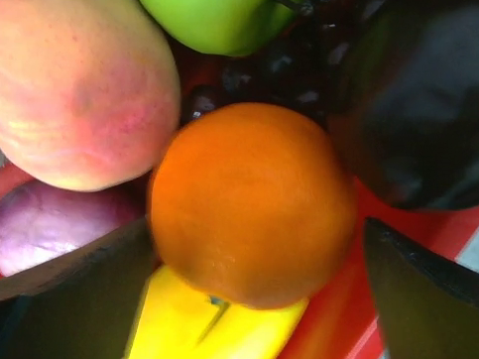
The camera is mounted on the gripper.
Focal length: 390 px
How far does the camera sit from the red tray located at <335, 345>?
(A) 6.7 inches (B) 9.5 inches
(A)
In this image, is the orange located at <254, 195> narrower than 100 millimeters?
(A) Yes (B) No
(A)
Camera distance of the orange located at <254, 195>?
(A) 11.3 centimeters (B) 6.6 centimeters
(A)
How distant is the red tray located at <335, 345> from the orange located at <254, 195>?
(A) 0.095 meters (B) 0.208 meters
(A)
